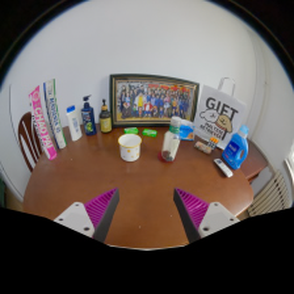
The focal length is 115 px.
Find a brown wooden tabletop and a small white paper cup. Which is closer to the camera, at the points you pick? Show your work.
Brown wooden tabletop: pixel (138, 191), depth ≈ 38.5 cm
Small white paper cup: pixel (129, 147), depth ≈ 43.8 cm
Depths: 38.5 < 43.8
Closer: brown wooden tabletop
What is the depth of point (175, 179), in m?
0.440
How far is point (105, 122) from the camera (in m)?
0.608
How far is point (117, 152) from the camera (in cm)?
53.3
